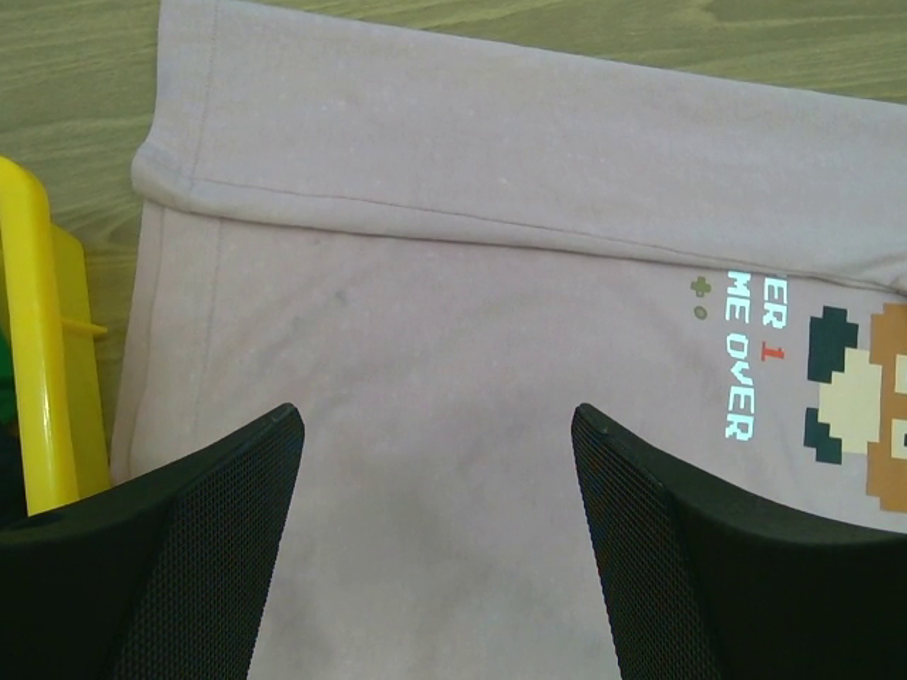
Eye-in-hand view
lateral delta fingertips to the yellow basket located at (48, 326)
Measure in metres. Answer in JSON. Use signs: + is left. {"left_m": 0.142}
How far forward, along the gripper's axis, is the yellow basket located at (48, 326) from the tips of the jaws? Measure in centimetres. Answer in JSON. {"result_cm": 5.2}
